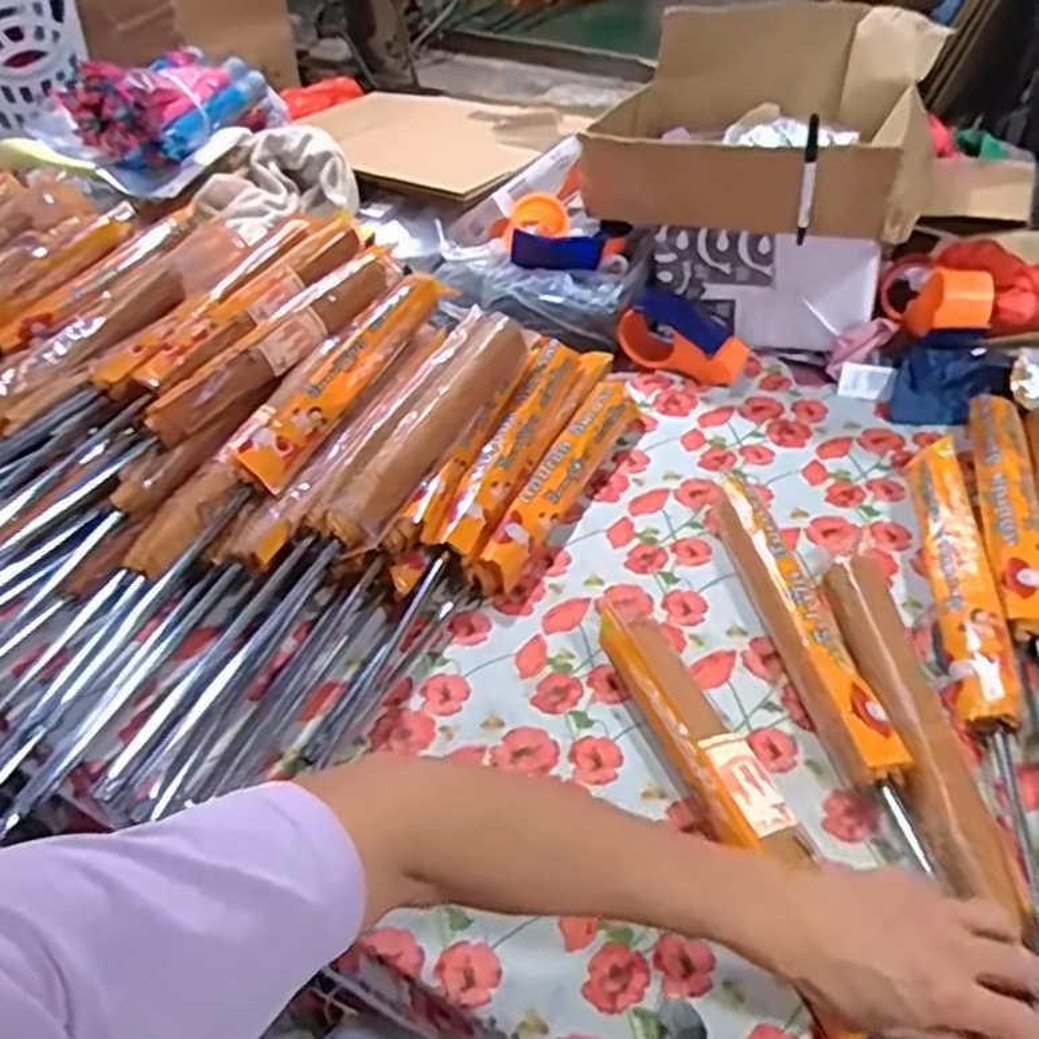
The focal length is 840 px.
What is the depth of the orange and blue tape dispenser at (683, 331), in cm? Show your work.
Edge pixels: (624, 310), (736, 378)
Actual span ≈ 15.6 cm
Span in the image = √((736 − 624)² + (378 − 310)²) = 131 px
Depth = focal length × actual span / span in the image = 840 × 15.6 / 131 = 100.0 cm
